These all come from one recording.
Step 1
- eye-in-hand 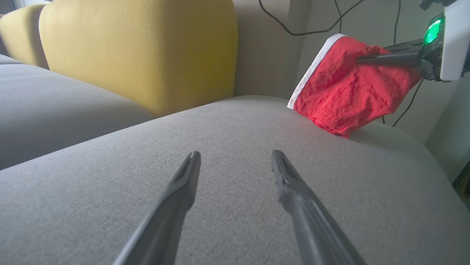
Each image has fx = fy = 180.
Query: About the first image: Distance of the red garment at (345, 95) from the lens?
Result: 11.9 in
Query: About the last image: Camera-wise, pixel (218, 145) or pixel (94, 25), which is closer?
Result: Pixel (218, 145)
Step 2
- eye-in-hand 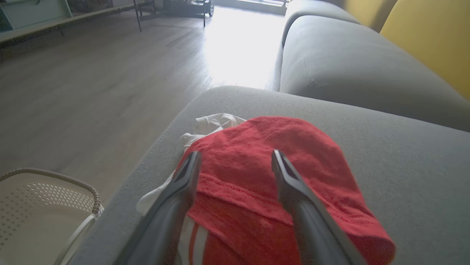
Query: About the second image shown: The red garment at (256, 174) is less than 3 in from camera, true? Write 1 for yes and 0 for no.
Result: 0
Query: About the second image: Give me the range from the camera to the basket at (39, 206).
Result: 19.5 in
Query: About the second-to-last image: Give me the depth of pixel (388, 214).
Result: 6.4 in
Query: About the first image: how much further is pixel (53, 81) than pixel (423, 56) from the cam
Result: 12.1 in
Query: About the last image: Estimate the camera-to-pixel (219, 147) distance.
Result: 6.8 in
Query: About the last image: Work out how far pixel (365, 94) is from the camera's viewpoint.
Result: 20.1 in
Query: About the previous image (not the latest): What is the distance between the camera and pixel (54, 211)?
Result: 4.8 in
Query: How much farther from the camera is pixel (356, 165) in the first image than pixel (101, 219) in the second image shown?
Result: 1.8 in
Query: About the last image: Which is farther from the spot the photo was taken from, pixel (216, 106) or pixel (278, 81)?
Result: Pixel (278, 81)
